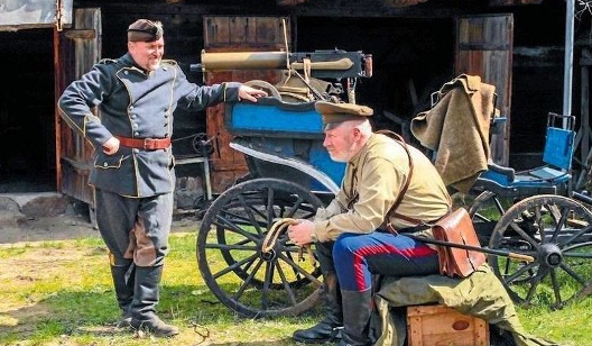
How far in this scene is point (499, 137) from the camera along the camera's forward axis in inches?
410

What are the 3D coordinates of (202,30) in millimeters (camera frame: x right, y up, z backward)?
(-1034, 1567, -10327)

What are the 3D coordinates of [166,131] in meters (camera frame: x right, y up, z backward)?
(-0.77, 0.24, -5.59)

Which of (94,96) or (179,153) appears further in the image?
(179,153)

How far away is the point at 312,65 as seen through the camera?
20.6ft

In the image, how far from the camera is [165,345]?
5313 millimetres

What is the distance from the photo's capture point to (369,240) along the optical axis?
4.78 metres

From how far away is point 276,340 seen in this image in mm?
5368

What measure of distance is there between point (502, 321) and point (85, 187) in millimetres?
5526

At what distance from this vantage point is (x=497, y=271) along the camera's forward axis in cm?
579

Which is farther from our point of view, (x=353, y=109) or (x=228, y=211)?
(x=228, y=211)

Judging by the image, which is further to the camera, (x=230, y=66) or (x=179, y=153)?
(x=179, y=153)

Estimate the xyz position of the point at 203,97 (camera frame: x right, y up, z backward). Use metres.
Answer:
(-0.58, 0.48, -5.87)

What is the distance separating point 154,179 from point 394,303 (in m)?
1.60

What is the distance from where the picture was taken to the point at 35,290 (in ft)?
22.1

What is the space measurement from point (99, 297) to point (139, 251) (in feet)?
3.85

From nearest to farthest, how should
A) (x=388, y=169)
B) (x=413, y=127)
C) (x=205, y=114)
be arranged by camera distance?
1. (x=388, y=169)
2. (x=413, y=127)
3. (x=205, y=114)

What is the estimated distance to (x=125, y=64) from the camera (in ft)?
18.1

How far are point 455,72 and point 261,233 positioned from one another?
19.2 feet

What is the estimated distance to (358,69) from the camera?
631 cm

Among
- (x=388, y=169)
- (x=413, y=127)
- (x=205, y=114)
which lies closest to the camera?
(x=388, y=169)

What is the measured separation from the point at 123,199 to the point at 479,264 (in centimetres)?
207

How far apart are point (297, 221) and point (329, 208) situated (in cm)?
19
